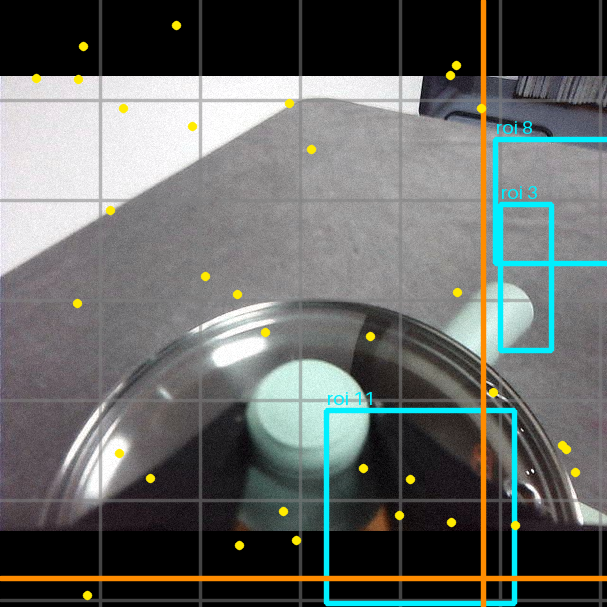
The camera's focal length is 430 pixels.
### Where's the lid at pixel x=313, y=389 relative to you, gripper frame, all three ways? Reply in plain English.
I can touch the lid at pixel x=313, y=389 with my fingertips by moving 0 mm left, 15 mm up and 14 mm back.

